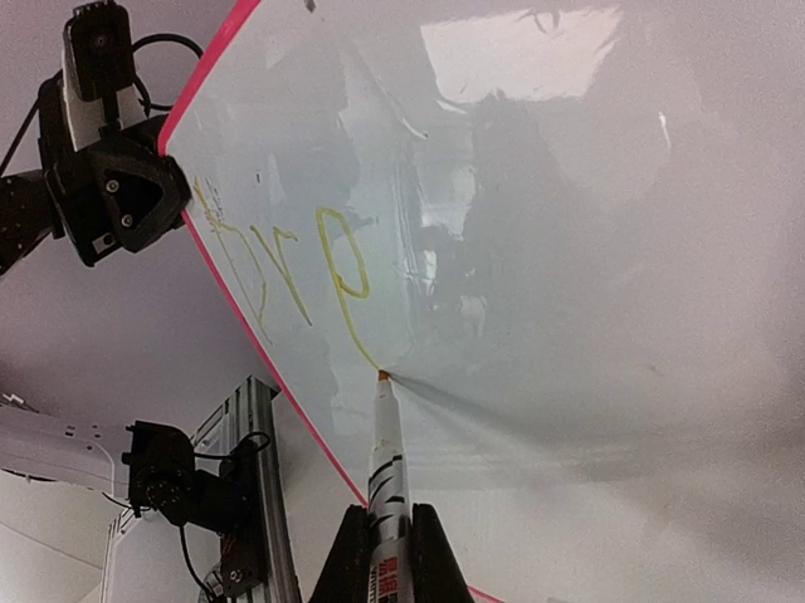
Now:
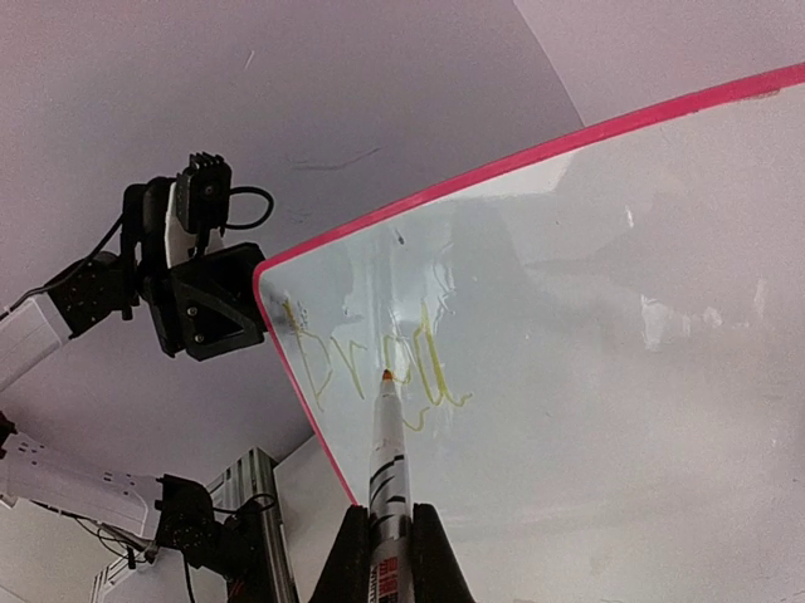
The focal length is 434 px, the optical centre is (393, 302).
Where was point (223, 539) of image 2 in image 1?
[207, 491]
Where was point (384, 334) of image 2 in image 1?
[315, 209]
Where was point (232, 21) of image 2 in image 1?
out of view
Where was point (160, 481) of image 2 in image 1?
[130, 430]
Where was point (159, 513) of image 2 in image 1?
[127, 467]
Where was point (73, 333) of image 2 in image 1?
[3, 267]
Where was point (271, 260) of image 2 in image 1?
[171, 120]
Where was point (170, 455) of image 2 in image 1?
[164, 392]
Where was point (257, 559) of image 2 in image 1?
[251, 510]
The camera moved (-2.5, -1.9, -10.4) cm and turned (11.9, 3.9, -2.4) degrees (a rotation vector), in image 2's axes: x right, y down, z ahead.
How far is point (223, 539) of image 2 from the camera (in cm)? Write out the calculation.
In image 1: (207, 491)
Lens distortion: too large to triangulate
Depth ≈ 44.3 cm
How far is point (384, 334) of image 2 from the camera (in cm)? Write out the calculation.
In image 1: (315, 209)
Lens distortion: small
Corrected for the turn = (315, 209) rotated by (-11.9, -3.9, 2.4) degrees = (288, 296)
Shift in x = 288 - 384 = -96 px
Pixels from centre = 288 - 393 = -105 px
Depth = (focal length * move right - pixels from centre * move ahead) / shift = (434 * (-2.5) - (-105) * (-10.4)) / (-96) = (-1085 - 1092) / (-96) = -2177 / (-96) = 22.7 cm
